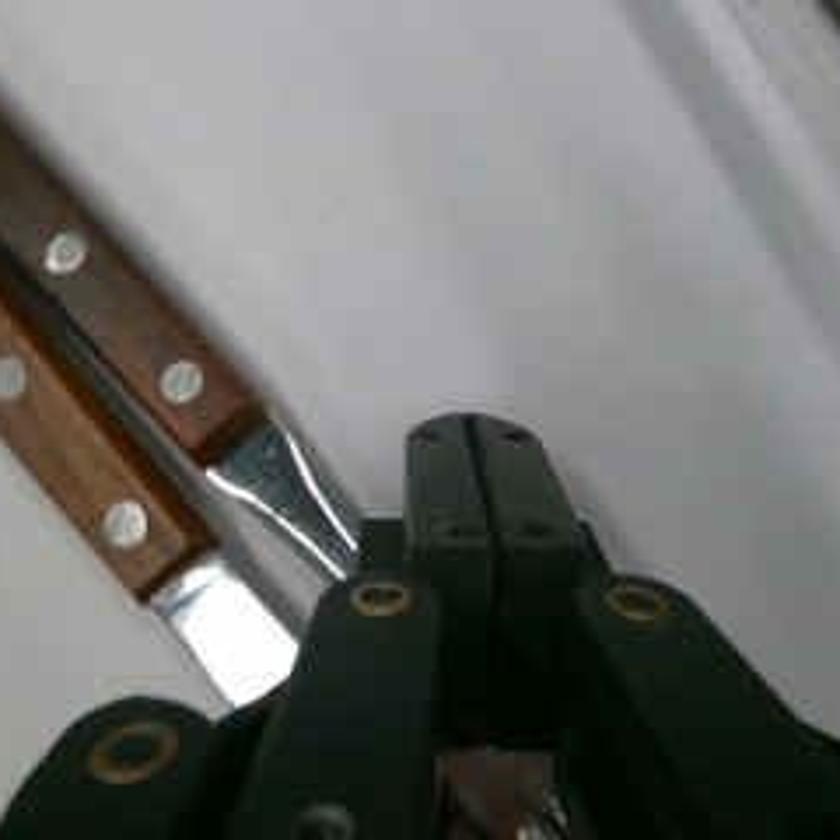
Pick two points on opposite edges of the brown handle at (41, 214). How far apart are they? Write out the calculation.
Actual size ≈ 1.3 cm
Edge pixels: (6, 247), (68, 190)
Size in the image = √((68 - 6)² + (247 - 190)²) = 84 px
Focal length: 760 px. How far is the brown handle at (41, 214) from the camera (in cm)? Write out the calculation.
Depth = focal length × actual size / size in the image = 760 × 1.3 / 84 = 11.8 cm
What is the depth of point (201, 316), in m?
0.118
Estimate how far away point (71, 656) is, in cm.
10.8
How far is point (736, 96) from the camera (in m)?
0.126
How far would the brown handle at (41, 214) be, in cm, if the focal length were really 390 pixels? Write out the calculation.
Depth = focal length × actual size / size in the image = 390 × 1.3 / 84 = 6.0 cm
